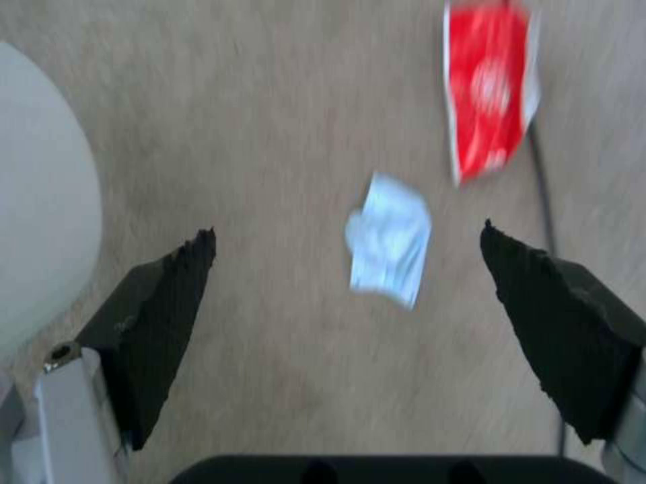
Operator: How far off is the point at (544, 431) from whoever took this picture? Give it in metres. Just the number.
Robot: 0.424
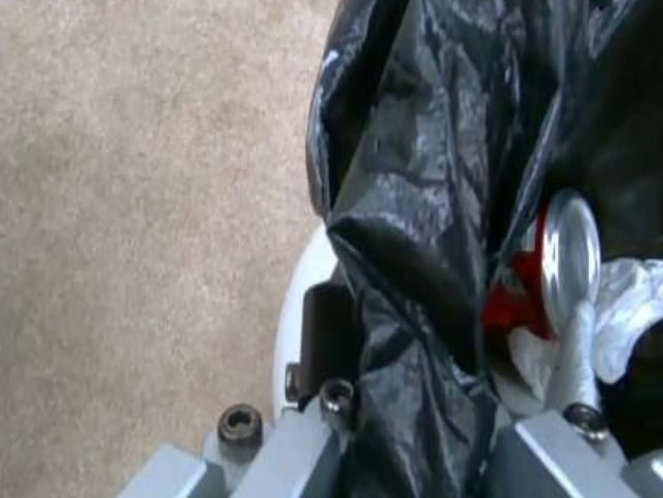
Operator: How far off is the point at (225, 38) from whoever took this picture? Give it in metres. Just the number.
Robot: 0.573
